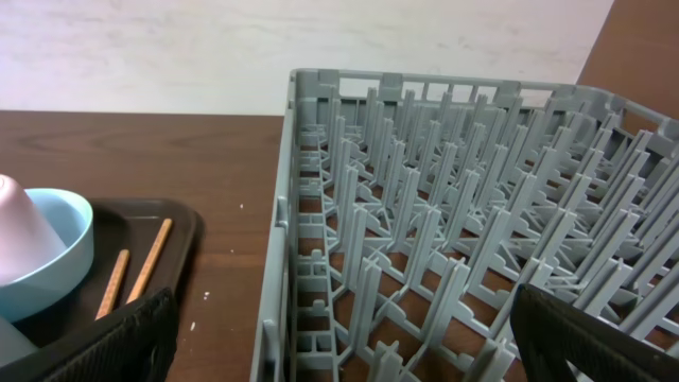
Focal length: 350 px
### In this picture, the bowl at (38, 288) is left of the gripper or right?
left

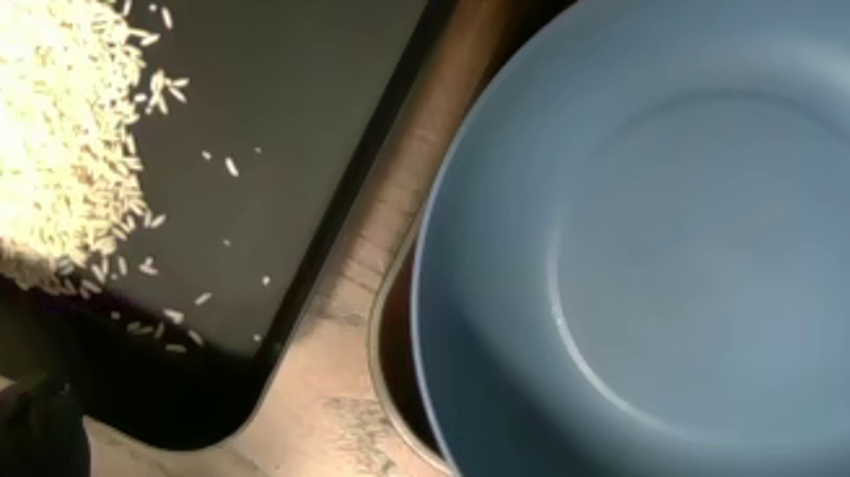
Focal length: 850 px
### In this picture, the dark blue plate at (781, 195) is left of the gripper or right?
right

